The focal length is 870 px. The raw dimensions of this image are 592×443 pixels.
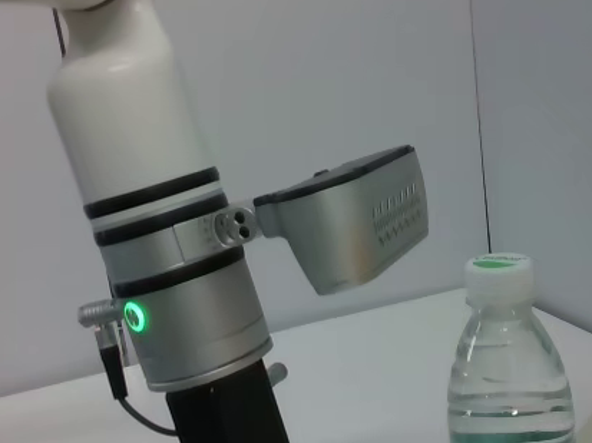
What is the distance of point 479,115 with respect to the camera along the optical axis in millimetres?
913

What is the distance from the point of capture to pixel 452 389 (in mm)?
416

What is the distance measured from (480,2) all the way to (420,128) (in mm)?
138

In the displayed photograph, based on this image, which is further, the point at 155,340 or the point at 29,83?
the point at 29,83

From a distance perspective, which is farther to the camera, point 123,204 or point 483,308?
point 483,308

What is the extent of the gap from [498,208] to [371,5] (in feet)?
0.822

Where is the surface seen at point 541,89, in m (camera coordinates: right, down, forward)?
(0.224, -0.121, 0.789)

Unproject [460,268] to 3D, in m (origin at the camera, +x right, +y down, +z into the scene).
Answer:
(0.181, 0.052, 0.946)

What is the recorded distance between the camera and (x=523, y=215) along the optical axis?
86.4 centimetres

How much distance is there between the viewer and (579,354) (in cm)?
73.1

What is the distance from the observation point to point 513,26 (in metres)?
0.815

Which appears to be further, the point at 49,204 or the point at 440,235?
the point at 440,235

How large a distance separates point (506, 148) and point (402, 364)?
0.258 meters

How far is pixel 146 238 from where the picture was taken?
339 millimetres

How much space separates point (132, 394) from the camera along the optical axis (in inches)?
30.49

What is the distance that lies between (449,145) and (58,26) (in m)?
0.402

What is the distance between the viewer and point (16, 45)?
771mm
